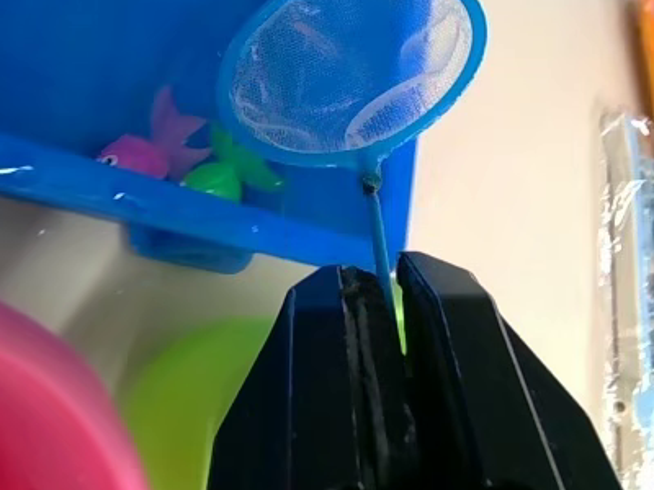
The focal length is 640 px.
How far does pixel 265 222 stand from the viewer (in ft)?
0.503

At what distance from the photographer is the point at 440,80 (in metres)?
0.156

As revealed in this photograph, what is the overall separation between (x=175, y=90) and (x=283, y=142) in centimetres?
6.6

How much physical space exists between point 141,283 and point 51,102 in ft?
0.201

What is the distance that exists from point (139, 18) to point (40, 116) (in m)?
0.045

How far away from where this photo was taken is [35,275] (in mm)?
186

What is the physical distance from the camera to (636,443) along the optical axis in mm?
357

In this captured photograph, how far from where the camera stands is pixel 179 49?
0.679 ft

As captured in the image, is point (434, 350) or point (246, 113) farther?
point (246, 113)

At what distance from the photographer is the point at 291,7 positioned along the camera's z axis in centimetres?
16.1

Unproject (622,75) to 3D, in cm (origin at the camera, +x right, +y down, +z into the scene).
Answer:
(20.1, -11.6, 42.7)

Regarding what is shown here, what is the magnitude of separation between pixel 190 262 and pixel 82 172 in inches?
3.21

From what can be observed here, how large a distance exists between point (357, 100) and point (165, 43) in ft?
0.262

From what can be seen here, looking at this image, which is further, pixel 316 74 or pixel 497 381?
pixel 316 74

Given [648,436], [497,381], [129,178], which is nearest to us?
[497,381]

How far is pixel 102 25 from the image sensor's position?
19.3 cm

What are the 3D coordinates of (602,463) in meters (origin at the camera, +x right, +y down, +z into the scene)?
(0.026, 0.021, 0.060)

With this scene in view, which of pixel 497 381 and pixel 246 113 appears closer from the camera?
pixel 497 381

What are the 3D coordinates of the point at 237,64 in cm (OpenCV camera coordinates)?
(-2.2, -4.5, 15.9)

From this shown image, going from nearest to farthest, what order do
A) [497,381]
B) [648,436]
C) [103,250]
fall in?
[497,381] → [103,250] → [648,436]

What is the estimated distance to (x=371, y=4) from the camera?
16.0 cm

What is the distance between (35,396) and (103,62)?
0.363 ft

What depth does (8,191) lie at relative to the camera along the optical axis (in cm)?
11.5
